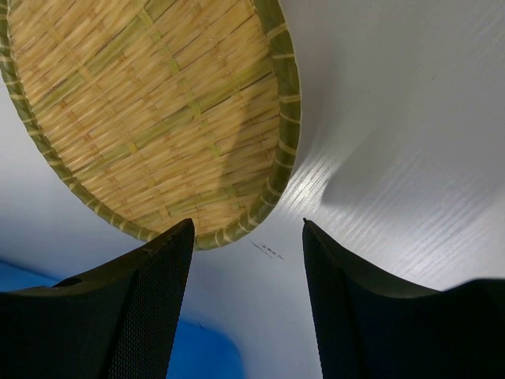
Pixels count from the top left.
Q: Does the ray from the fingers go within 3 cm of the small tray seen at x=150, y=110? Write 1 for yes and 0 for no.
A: 0
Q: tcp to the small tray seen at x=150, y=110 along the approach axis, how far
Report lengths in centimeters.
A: 5
